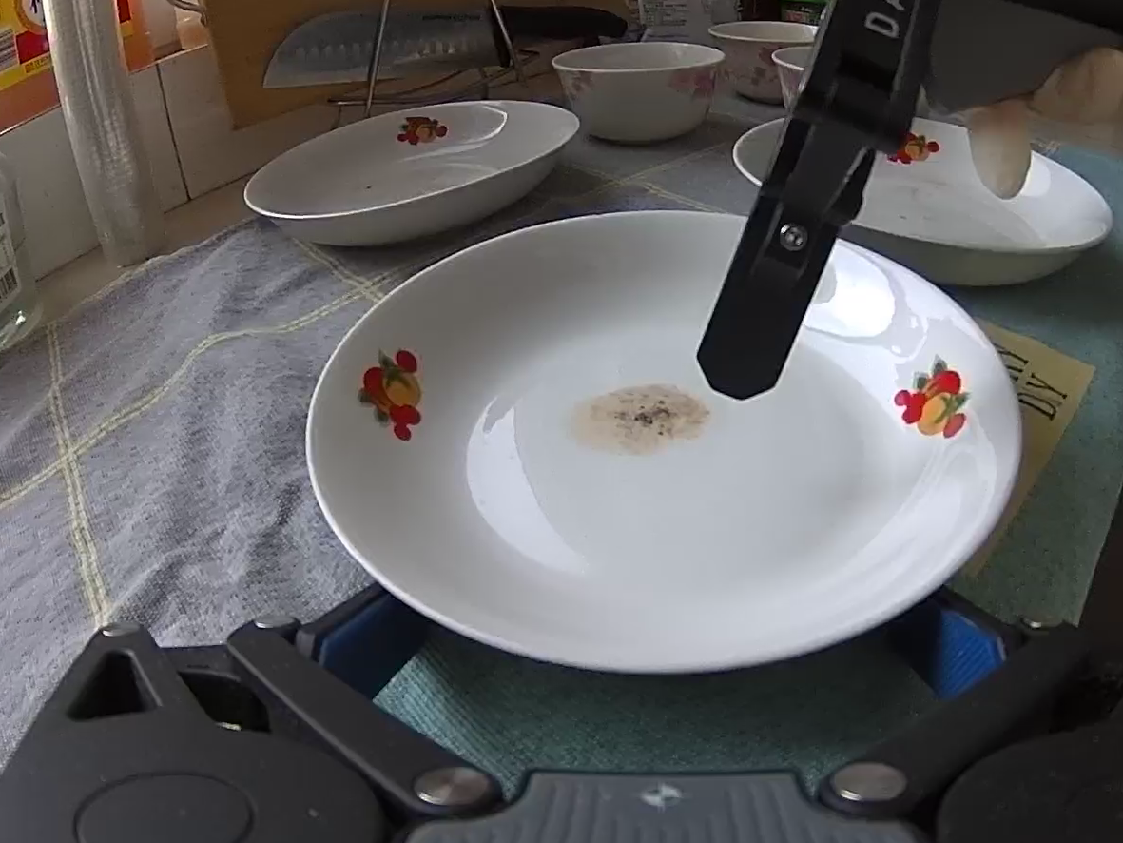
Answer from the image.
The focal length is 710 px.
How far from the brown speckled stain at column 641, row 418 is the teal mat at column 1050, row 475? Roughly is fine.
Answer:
12 cm
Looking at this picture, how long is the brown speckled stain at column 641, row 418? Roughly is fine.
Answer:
4 cm
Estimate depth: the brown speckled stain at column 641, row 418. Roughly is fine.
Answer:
20 cm
